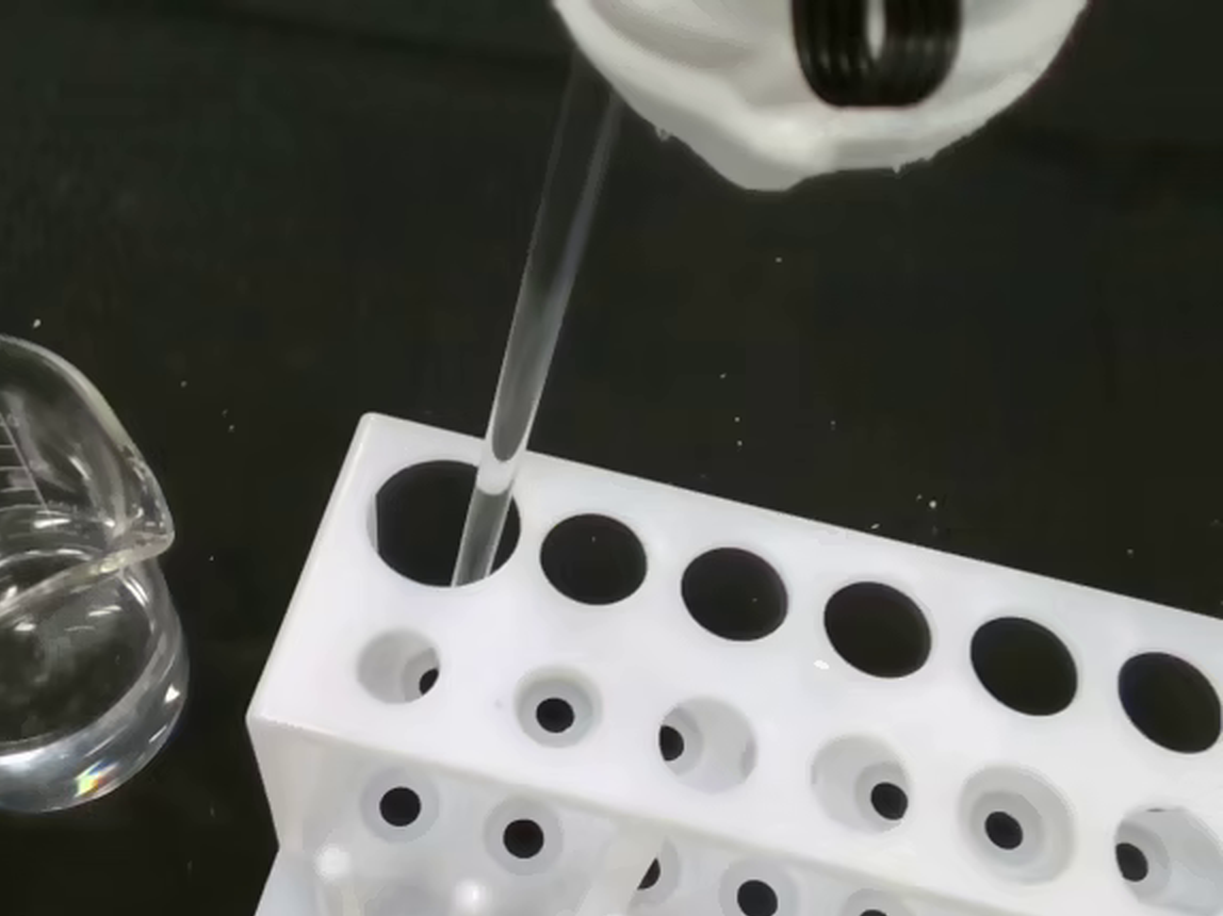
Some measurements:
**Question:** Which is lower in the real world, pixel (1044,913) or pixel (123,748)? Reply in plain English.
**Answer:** It's pixel (123,748).

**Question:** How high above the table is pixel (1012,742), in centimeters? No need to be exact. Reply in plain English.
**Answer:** It's 9 centimetres up.

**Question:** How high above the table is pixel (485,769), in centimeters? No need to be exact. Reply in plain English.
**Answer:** Its height is 9 centimetres.

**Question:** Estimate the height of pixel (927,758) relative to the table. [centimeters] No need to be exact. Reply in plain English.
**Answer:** It's 9 centimetres up.

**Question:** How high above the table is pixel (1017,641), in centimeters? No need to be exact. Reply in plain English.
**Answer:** It's 8 centimetres up.

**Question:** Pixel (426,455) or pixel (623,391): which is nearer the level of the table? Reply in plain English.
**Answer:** It's pixel (623,391).

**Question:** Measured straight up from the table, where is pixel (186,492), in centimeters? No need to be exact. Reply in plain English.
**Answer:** Its height is 0 centimetres.

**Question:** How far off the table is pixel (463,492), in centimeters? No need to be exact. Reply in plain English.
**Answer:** Its height is 9 centimetres.

